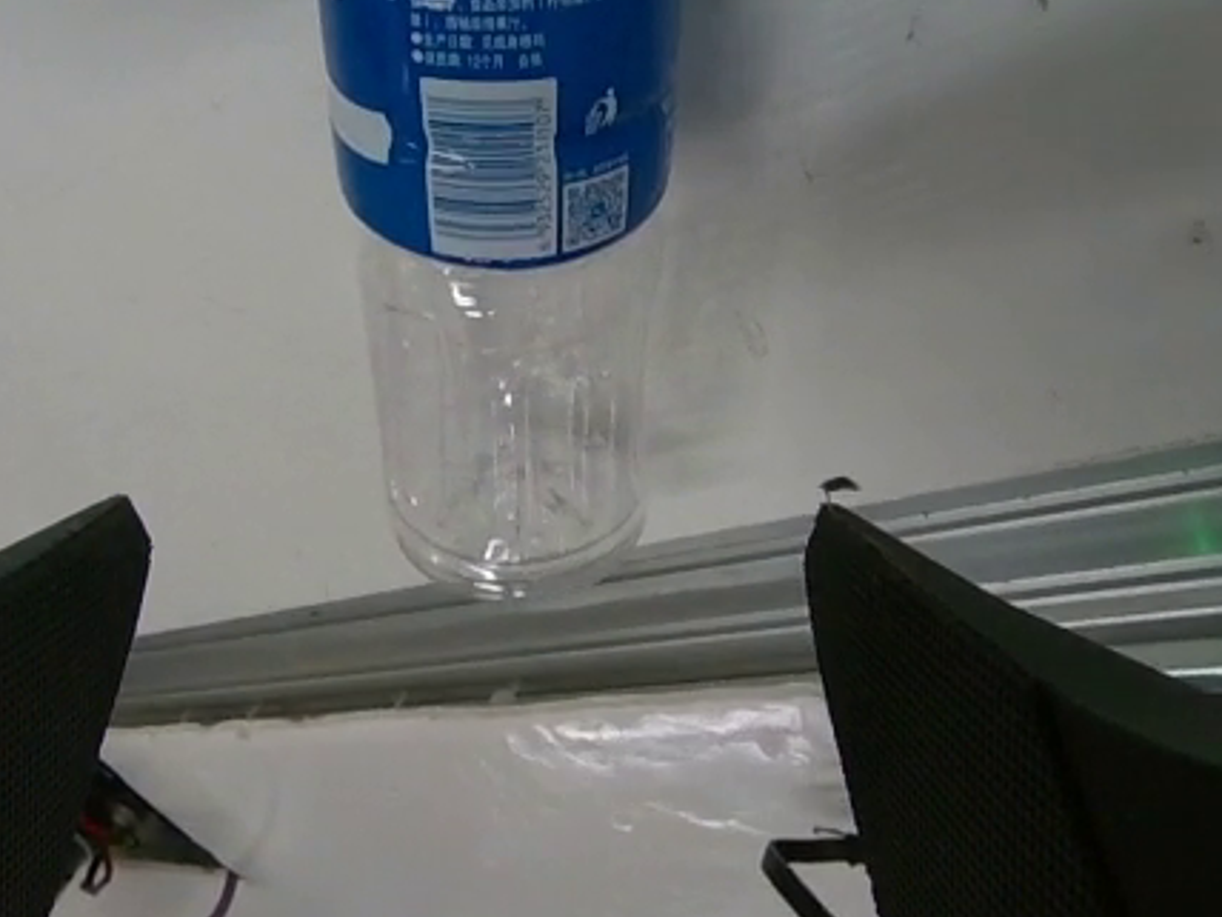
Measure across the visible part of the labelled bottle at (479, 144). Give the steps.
Physical size: about 5.9 cm
Endpoints: (335, 144), (669, 144)
Size in pixels = 669 - 335 = 334 px
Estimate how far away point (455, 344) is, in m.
0.229
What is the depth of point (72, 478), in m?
0.421
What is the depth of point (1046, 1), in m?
0.193
